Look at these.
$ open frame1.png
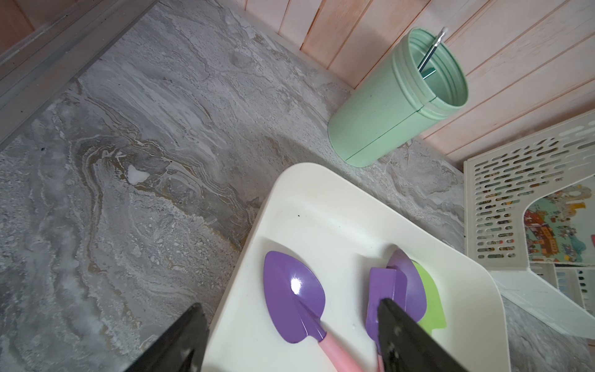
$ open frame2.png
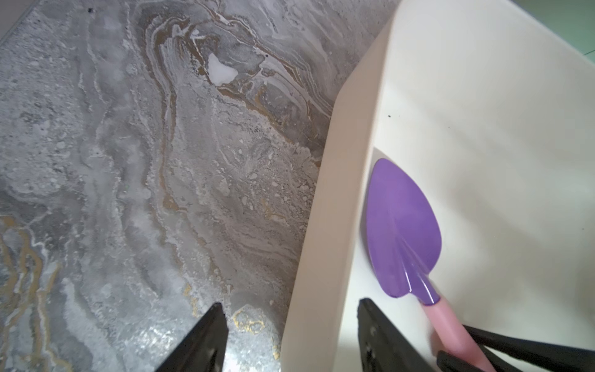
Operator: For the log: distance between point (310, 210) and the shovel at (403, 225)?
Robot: The distance is about 75 millimetres.
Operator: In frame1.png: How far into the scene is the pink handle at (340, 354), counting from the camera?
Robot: 240 millimetres or so.
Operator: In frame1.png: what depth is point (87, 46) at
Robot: It's 246 millimetres away.
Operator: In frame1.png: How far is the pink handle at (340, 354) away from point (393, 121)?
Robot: ~263 millimetres
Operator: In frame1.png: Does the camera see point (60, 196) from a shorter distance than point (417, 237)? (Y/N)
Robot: Y
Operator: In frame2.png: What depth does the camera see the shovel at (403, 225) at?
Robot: The shovel at (403, 225) sits about 164 millimetres away.
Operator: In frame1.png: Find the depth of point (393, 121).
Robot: Its depth is about 250 millimetres.
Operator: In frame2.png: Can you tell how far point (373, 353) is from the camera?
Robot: It's about 77 millimetres away.
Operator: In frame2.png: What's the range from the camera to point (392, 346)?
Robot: 66 millimetres.
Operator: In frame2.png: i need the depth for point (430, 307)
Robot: 157 millimetres.
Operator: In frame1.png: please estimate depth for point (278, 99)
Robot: Point (278, 99) sits about 329 millimetres away.
